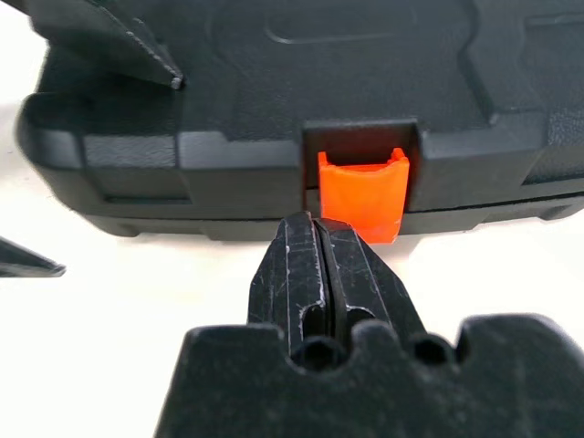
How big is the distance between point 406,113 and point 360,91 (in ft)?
0.06

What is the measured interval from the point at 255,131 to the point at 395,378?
89mm

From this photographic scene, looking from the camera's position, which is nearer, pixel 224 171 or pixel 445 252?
pixel 224 171

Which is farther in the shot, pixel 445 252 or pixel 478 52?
pixel 445 252

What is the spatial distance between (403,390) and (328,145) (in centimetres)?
8.7

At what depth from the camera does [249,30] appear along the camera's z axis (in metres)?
0.14

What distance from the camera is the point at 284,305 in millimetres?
66

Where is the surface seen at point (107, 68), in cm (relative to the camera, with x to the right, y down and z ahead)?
(-6.8, -5.6, 13.4)

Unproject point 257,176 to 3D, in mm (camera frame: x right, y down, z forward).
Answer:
(-10, -14, 125)

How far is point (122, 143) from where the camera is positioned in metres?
0.12

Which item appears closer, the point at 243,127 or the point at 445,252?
the point at 243,127

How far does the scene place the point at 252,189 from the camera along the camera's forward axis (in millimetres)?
131

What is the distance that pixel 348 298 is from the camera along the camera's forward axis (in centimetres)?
6.6

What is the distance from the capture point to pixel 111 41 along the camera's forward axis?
0.12 m

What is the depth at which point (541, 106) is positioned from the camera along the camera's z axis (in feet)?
0.39

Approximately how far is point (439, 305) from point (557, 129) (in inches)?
3.13

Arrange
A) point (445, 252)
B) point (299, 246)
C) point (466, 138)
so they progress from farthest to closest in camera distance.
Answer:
point (445, 252) → point (466, 138) → point (299, 246)

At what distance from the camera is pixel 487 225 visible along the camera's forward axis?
6.84 inches

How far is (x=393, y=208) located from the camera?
0.12 meters

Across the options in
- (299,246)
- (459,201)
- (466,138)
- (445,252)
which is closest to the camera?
(299,246)

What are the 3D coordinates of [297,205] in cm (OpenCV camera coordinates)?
(0.4, -0.5, 13.7)

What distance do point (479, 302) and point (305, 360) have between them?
12.1cm

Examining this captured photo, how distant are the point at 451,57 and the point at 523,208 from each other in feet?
0.23
